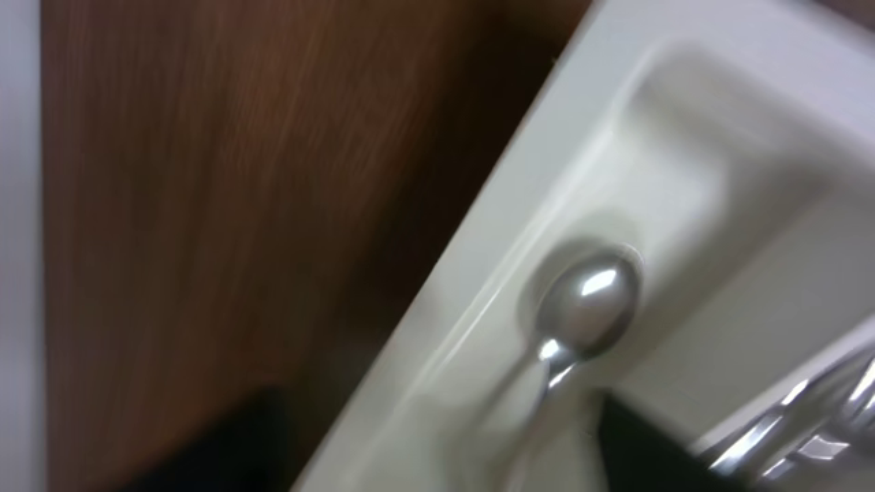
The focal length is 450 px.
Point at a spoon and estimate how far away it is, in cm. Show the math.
Position in the image: (588, 305)
Edges: (538, 307), (592, 357)
Span in pixels = sqrt((592 - 538)**2 + (357 - 307)**2) = 74 px
True span ~ 3.6 cm
Distance = focal length * true span / span in pixels = 450 * 3.6 / 74 = 21.9 cm
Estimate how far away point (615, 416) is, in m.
0.077
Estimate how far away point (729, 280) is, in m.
0.176
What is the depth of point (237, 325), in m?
0.279
